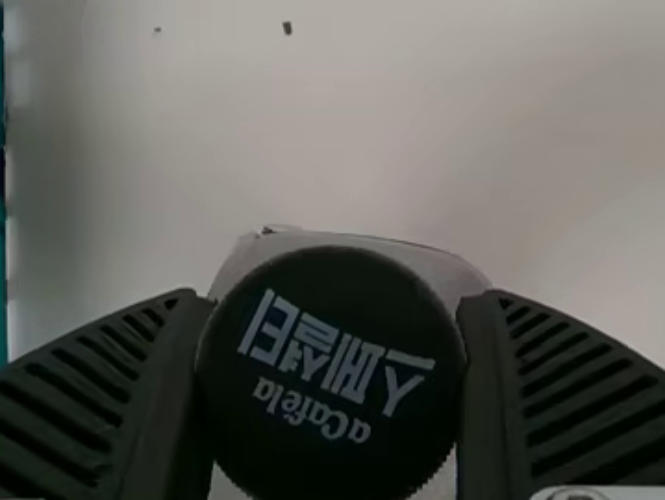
How far off is the point at (236,186) from whoever took this picture (mm)?
320 mm.
Between the point at (362,487) and the point at (636,410), how far is it (mm)?
39 mm.
The point at (362,487) and the point at (215,19): how much farther off is the second one (mm)?
235 mm.
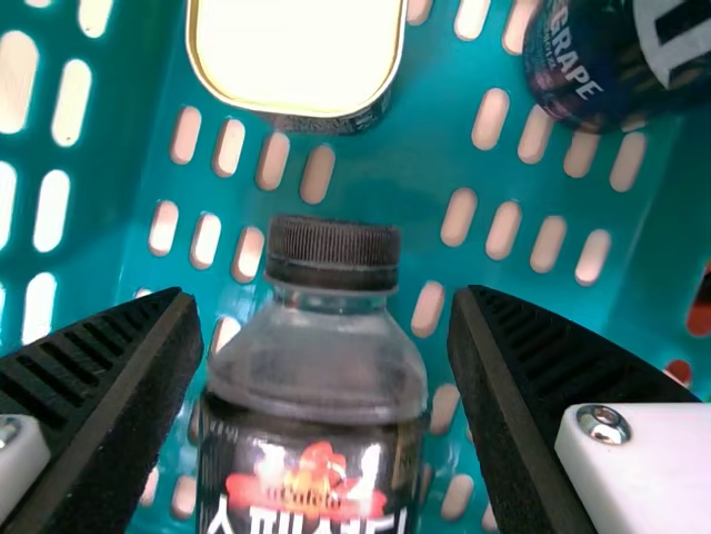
How far off is the flat tin at (294,50) from whoever took this picture (mm)?
112 mm.
Between the flat tin at (294,50) and the cap at (333,254), how far is it (mm)?
54 mm.
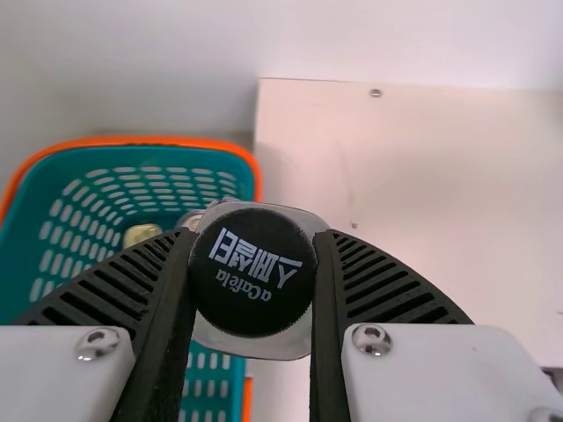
How far off is the point at (152,341) from whoever took this picture (mm)?
75 mm.
Between the point at (63,156) and the round black cap at (252,271), how far is it (mm)?
395 mm.
